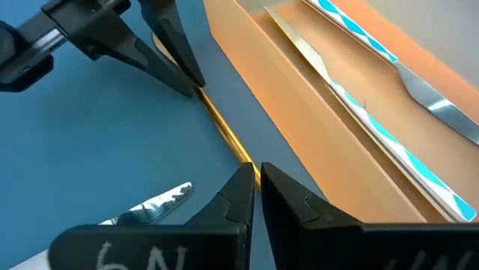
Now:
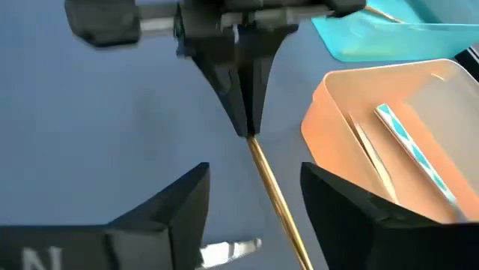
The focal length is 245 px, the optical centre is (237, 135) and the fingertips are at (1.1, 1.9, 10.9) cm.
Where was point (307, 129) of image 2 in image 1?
[220, 38]
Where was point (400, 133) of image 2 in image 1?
[328, 9]
